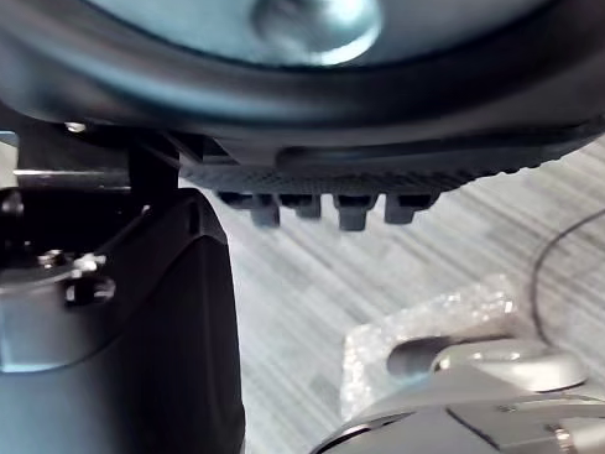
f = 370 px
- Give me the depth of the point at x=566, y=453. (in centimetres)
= 13.0
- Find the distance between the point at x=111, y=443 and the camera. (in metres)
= 0.050
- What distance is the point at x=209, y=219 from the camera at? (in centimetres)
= 7.5
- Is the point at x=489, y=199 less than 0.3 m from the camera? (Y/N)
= N
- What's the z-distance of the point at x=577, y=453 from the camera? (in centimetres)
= 13.2
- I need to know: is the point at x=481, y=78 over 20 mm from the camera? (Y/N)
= Y
